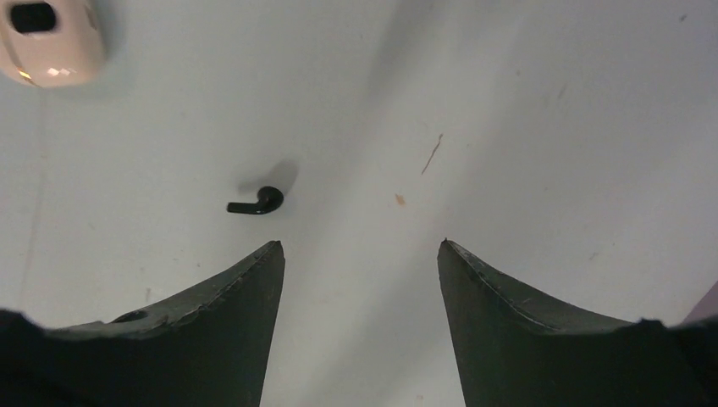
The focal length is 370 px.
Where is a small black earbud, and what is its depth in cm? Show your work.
Pixel: (270, 197)
Edge pixels: (238, 213), (281, 192)
Apparent size = √((281 − 238)² + (213 − 192)²) = 48 px
True size ≈ 2.8 cm
Distance from the camera = focal length × true size ÷ apparent size = 370 × 2.8 ÷ 48 = 21.6 cm
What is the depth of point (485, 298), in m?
0.092
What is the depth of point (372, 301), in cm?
24.3
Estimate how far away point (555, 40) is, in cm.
20.1
